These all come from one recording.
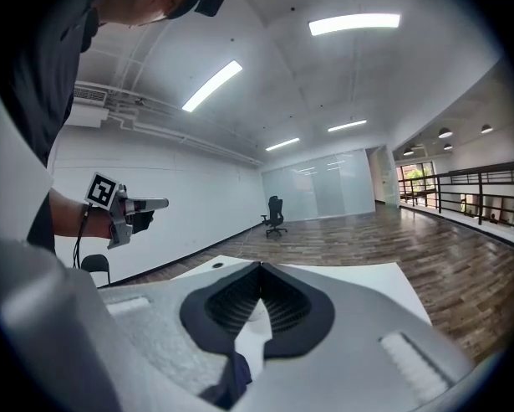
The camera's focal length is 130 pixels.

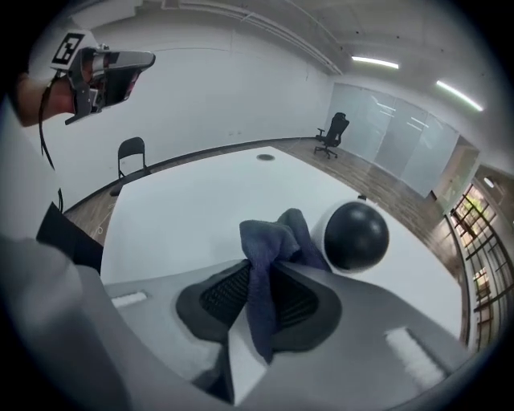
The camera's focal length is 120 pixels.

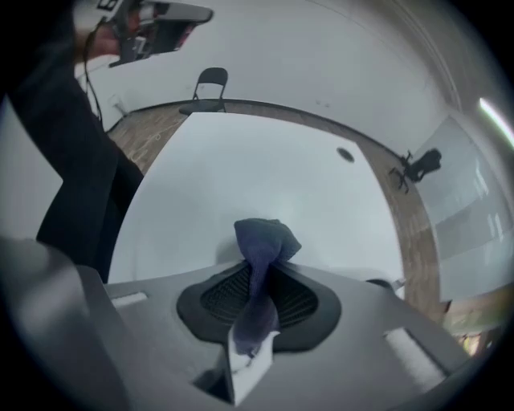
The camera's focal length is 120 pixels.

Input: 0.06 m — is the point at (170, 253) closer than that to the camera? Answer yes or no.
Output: no
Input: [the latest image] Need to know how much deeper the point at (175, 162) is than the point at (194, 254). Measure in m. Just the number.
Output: 0.06
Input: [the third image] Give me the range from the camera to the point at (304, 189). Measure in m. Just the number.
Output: 0.22
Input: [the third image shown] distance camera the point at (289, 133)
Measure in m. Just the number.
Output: 0.30
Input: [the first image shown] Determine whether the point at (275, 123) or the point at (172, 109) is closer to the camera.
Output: point at (172, 109)
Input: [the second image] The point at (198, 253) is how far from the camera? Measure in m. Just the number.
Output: 0.15
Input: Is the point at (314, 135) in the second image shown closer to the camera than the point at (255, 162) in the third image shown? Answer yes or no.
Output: no
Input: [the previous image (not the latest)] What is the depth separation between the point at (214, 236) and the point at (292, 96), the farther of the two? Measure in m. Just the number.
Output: 2.31
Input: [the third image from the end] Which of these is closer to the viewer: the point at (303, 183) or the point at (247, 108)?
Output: point at (247, 108)
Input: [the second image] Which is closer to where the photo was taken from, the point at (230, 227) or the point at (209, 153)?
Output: point at (230, 227)
